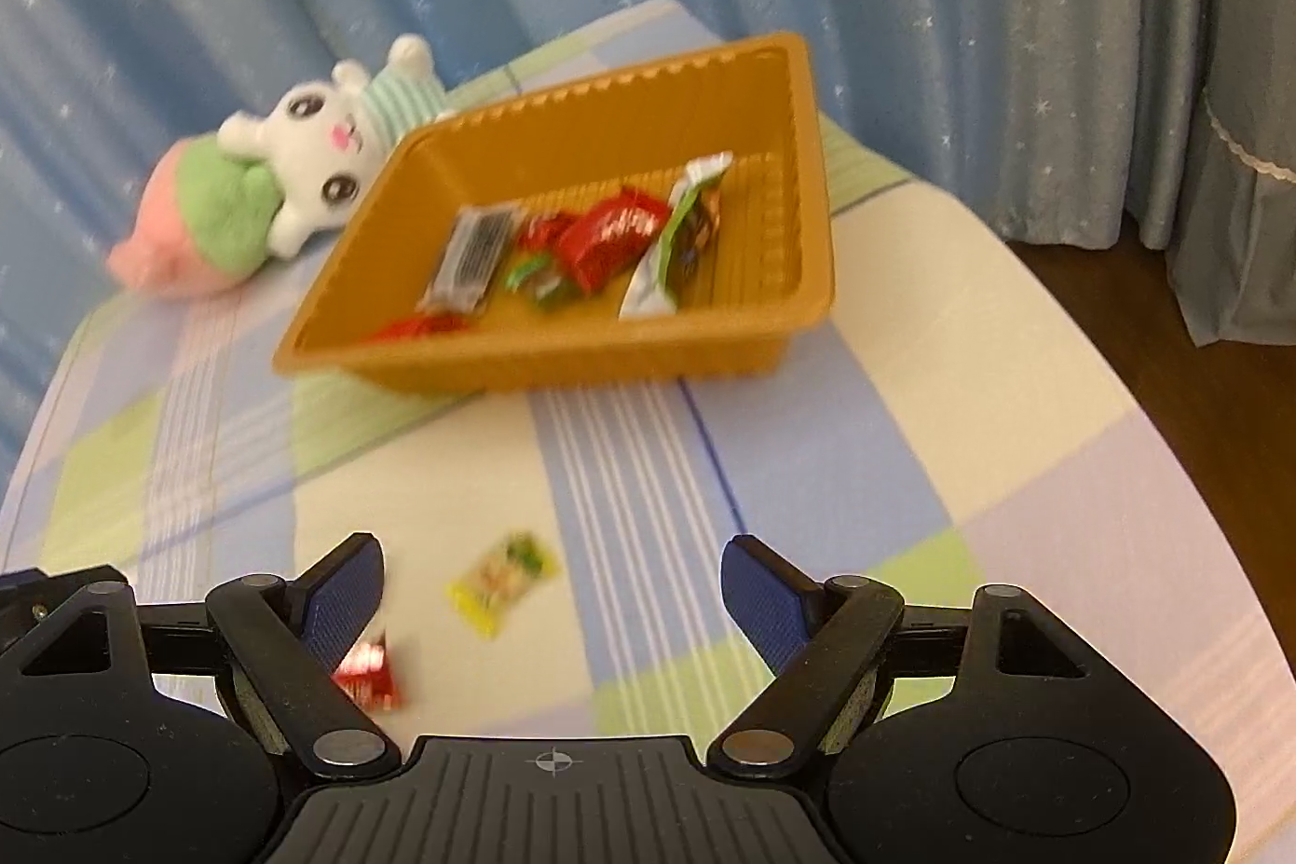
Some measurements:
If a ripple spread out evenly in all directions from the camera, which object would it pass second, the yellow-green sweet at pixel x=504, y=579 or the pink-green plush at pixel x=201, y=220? The pink-green plush
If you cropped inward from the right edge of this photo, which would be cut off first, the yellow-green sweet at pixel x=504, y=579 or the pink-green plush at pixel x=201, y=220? The yellow-green sweet
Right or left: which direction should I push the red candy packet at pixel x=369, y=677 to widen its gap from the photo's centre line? Left
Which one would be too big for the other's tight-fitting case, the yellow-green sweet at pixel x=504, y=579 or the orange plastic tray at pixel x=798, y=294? The orange plastic tray
